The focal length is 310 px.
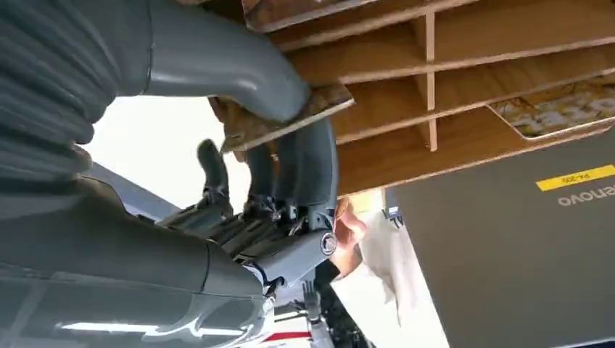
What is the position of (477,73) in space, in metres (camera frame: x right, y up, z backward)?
(0.091, 0.055, -0.167)

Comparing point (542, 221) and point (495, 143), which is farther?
point (542, 221)

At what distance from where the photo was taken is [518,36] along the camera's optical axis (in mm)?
146

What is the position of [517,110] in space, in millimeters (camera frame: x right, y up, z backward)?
(101, 32, -150)

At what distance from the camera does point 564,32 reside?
0.479 ft

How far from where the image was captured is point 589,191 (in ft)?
1.027

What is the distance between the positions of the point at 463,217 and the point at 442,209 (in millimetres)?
22

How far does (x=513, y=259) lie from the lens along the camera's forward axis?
0.292 m

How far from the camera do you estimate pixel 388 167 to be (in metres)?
0.188

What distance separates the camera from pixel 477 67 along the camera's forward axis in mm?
169

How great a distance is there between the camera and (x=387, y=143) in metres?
0.195

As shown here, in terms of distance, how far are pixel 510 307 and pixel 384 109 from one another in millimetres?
223

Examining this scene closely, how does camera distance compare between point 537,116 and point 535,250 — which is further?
point 535,250

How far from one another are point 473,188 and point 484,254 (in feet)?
0.270

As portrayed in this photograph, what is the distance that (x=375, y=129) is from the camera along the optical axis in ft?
0.539

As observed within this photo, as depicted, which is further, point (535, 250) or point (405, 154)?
point (535, 250)

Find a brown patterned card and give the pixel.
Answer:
[329, 102]

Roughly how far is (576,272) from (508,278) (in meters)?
0.054
